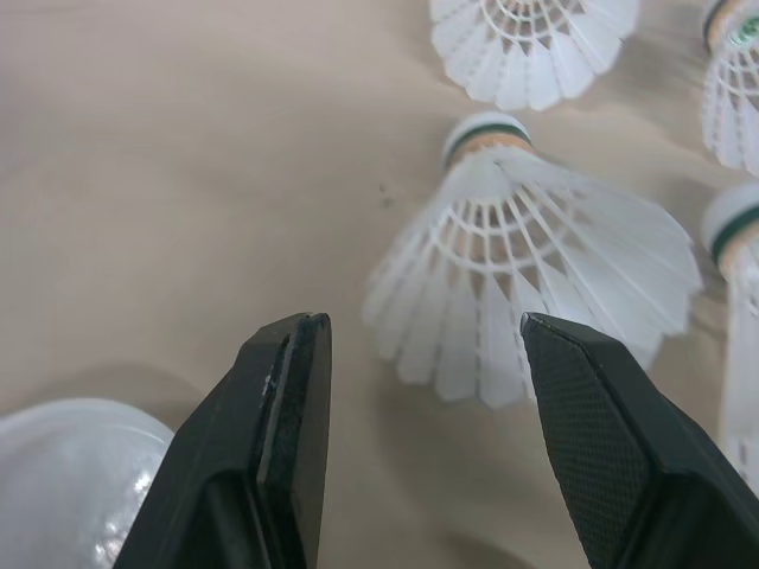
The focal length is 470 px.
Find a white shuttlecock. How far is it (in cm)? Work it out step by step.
Pixel: (522, 273)
Endpoints: (410, 223), (653, 357)
Size in the image = sqrt((653 - 410)^2 + (357 - 223)^2) = 277 px
True size ≈ 6.7 cm
Depth = focal length * true size / size in the image = 470 * 6.7 / 277 = 11.4 cm
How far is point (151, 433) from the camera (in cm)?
9.4
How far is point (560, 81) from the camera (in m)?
0.155
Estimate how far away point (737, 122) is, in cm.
14.7
